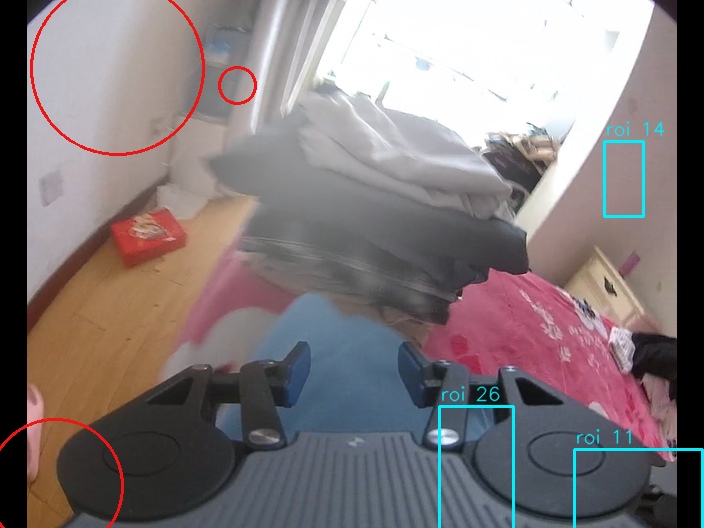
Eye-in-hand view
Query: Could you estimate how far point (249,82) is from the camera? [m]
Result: Point (249,82) sits about 0.954 meters away.
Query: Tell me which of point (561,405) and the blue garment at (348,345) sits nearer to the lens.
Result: Going with point (561,405).
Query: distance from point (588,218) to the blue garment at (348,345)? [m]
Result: Just about 1.847 meters.
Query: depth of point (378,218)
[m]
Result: I'd estimate 0.254 meters.
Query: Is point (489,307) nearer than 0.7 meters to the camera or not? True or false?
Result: True.
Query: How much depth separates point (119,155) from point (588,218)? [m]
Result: Roughly 0.634 meters.
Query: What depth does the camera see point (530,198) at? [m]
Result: Roughly 1.688 meters from the viewpoint.
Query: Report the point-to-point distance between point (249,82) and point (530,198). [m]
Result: About 1.737 meters apart.
